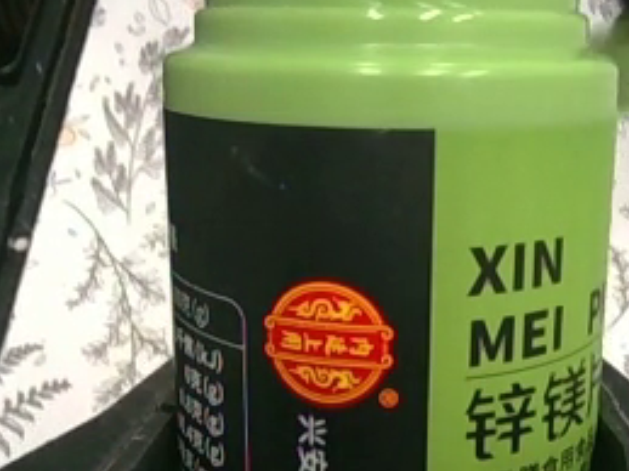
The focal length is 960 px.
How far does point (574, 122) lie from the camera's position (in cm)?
8.8

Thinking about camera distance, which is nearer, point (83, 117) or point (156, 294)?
point (156, 294)

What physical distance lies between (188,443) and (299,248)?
3.0 cm

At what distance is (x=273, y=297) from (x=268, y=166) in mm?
12

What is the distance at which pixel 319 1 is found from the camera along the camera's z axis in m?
0.086

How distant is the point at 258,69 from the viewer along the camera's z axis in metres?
0.086

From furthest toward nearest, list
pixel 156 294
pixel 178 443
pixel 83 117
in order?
pixel 83 117 > pixel 156 294 > pixel 178 443

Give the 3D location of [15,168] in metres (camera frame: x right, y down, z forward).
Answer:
(-0.129, -0.029, 0.426)

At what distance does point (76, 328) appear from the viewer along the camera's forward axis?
38.5 centimetres

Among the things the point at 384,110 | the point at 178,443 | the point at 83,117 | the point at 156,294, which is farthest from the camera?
the point at 83,117

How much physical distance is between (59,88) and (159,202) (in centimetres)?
8.1

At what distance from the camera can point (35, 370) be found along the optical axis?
1.234 feet

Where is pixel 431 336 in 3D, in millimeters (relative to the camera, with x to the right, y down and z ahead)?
(11, 9, 86)

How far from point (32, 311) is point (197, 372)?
1.005 feet

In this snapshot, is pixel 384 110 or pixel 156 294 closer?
pixel 384 110

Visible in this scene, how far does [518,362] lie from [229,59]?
39mm

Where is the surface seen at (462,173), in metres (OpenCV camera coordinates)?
(0.013, -0.005, 0.083)

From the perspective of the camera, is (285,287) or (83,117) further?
(83,117)

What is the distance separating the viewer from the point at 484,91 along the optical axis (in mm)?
82

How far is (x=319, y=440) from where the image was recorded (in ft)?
0.294

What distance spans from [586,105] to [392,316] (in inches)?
1.08

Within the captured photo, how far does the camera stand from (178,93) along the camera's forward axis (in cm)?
9.5

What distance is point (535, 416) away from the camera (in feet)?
0.300
